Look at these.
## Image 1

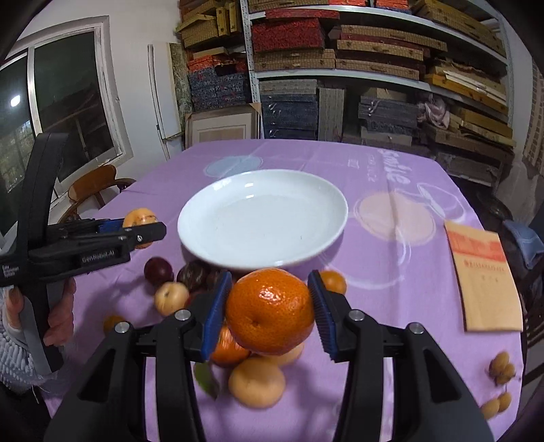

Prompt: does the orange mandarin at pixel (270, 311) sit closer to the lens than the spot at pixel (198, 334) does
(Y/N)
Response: N

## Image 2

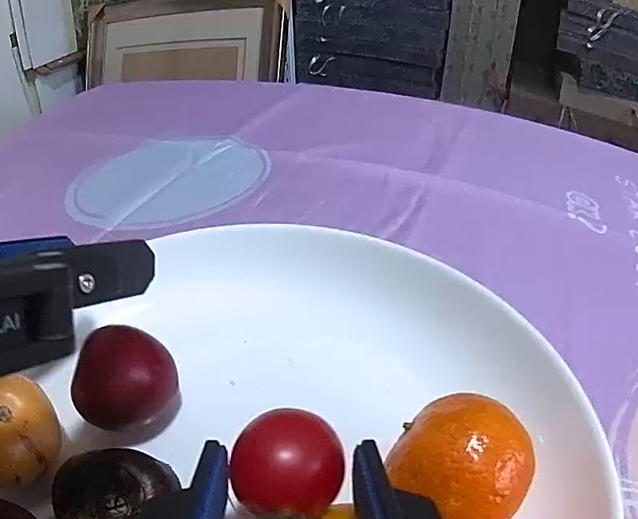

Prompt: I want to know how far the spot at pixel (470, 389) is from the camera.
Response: 18.3 centimetres

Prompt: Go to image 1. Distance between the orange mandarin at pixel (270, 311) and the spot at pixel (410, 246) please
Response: 27.5 centimetres

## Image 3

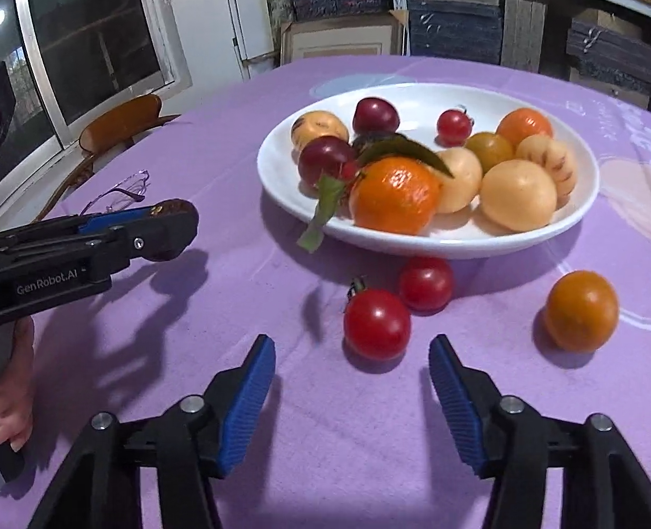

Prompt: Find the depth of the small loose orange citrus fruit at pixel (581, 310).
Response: 10.3 centimetres

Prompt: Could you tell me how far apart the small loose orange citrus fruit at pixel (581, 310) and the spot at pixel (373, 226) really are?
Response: 10.3 centimetres

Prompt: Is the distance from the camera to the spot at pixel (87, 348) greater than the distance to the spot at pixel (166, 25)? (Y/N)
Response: N

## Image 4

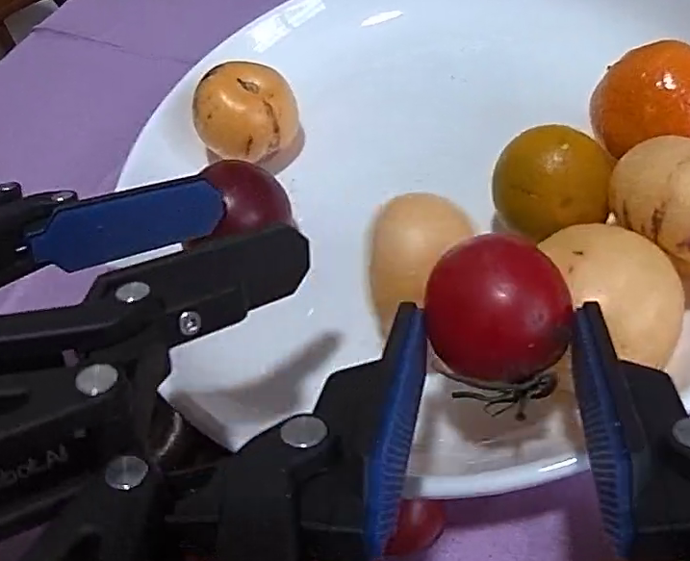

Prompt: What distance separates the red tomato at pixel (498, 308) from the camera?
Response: 11.2 centimetres

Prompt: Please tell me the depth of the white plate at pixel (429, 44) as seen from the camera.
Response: 26.6 centimetres

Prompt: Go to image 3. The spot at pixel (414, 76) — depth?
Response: 45.5 centimetres

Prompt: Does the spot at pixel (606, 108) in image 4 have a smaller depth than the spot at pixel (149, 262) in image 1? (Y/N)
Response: Y

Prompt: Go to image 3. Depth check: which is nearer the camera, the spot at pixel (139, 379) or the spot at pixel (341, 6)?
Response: the spot at pixel (139, 379)

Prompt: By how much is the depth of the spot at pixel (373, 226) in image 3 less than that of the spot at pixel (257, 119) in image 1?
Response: 115.6 centimetres

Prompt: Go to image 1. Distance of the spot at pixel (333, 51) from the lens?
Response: 89.1 centimetres

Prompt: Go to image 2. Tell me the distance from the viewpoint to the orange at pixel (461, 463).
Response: 11.8 centimetres

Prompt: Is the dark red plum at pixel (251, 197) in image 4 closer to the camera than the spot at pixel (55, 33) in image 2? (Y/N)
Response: Y

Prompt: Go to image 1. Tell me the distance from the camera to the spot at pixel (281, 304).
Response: 9.1 centimetres

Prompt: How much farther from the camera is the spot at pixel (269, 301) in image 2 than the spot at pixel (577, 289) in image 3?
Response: 11.8 centimetres

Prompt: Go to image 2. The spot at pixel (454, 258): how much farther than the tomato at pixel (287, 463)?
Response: 17.5 centimetres

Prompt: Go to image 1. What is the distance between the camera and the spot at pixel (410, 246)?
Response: 26.2 centimetres

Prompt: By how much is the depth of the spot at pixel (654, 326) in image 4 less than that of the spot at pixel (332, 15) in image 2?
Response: 103.4 centimetres

